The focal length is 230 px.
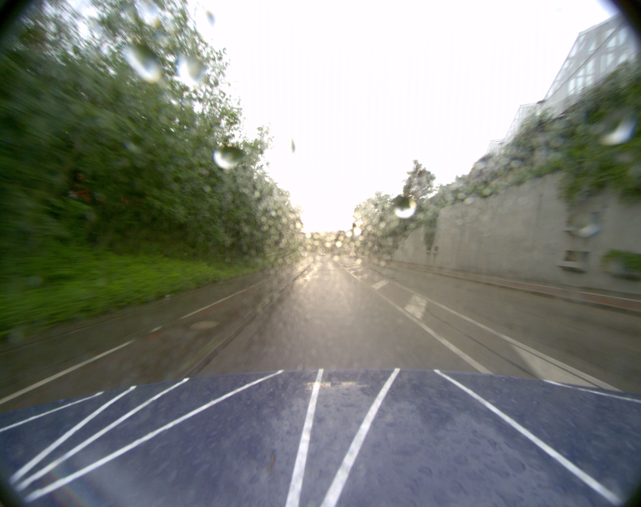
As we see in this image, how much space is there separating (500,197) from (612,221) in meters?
6.70

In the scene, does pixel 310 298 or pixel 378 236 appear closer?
pixel 310 298

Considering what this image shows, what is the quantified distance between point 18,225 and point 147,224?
12.9m

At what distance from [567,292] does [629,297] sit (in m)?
1.89

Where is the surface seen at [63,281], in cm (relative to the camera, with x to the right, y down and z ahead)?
(-586, 58, 511)

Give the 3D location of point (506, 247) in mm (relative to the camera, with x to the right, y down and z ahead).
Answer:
(10025, -452, 12214)

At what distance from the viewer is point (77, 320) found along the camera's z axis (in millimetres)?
4511

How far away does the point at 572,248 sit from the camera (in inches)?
340

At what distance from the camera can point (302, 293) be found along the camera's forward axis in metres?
9.36

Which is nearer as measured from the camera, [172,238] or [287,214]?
[172,238]

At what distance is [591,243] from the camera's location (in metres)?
8.03

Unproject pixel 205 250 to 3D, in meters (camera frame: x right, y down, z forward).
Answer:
(-8.15, -0.36, 15.79)

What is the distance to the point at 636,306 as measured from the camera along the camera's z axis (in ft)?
22.1

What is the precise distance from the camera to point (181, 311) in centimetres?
593

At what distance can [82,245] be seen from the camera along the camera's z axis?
7.81 meters

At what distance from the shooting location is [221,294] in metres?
8.31

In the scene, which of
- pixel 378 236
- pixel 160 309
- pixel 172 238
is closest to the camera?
pixel 160 309

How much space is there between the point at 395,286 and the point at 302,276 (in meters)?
6.33

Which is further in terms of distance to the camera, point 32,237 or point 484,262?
point 484,262

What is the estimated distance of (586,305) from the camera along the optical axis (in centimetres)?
800

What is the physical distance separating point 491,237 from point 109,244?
19753mm

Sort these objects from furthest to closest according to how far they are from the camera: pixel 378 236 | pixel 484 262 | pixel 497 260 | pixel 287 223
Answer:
pixel 378 236 > pixel 287 223 > pixel 484 262 > pixel 497 260

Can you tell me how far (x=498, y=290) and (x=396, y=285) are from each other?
4.91 metres
